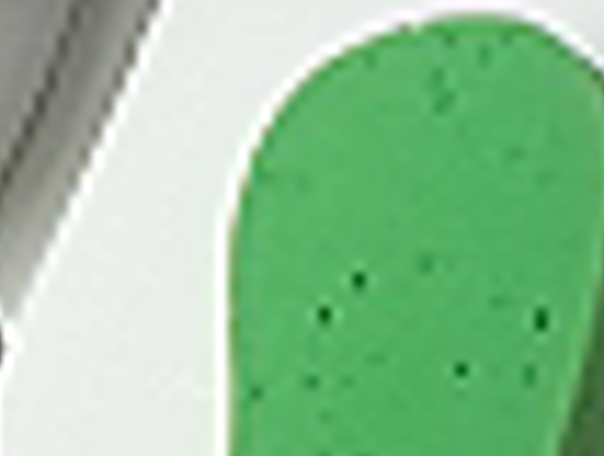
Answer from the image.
Question: What's the depth to the sponge at x=438, y=450?
A) 11.1 centimeters
B) 2.9 centimeters
C) 21.8 centimeters
D) 5.6 centimeters
Answer: C) 21.8 centimeters

Question: camera to the spot at pixel x=427, y=222 longer than camera to the spot at pixel x=336, y=5?
A) Yes
B) No
Answer: B) No

Question: What is the depth value of the spot at pixel x=5, y=153?
A) 79.5 centimeters
B) 56.2 centimeters
Answer: B) 56.2 centimeters

Question: The spot at pixel x=381, y=416 vs the spot at pixel x=210, y=267, which is nearer the lens?
A) the spot at pixel x=381, y=416
B) the spot at pixel x=210, y=267
Answer: A) the spot at pixel x=381, y=416

Question: Between the spot at pixel x=381, y=416 and the sponge at x=438, y=450, what's the distance?
Answer: 1.8 centimeters.

Question: Estimate how far the spot at pixel x=427, y=222 lies from the spot at pixel x=233, y=324 in the physical scene.
A) 6.6 centimeters
B) 1.8 centimeters
C) 3.4 centimeters
D) 12.8 centimeters
Answer: A) 6.6 centimeters

Question: Is the spot at pixel x=233, y=324 more than 11 centimeters from where the picture was taken?
A) Yes
B) No
Answer: A) Yes

